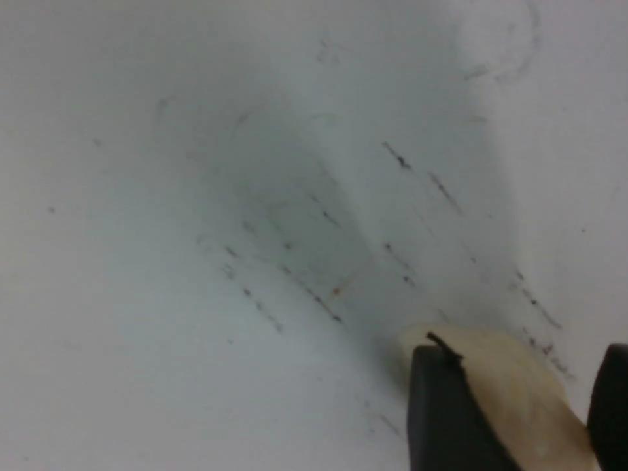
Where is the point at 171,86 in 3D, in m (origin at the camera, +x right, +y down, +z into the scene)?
(-0.027, -0.028, 0.111)

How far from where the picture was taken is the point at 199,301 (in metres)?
0.115

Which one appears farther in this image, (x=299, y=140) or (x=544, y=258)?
(x=544, y=258)

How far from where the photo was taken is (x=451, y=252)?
132 mm

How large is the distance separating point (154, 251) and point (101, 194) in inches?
0.56

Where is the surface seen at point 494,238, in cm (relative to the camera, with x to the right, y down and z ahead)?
(4.1, 0.1, 13.5)

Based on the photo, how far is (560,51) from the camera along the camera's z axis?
0.454ft

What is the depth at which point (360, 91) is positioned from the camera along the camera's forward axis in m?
0.123

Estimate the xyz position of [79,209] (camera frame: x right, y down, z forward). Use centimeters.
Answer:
(-4.3, -0.5, 10.7)

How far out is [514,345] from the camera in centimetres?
13.7

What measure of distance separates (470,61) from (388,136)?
2.6 centimetres

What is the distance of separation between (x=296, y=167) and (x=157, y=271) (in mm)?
34

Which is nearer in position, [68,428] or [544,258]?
[68,428]

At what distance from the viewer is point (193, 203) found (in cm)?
11.4

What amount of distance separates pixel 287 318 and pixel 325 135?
38mm

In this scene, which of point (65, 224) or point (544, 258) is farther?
point (544, 258)

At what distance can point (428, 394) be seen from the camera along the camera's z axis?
9.4cm

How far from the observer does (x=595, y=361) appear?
146 mm

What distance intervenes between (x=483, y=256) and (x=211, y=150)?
65 millimetres

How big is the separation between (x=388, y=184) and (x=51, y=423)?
81mm

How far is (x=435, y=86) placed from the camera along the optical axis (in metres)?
0.129
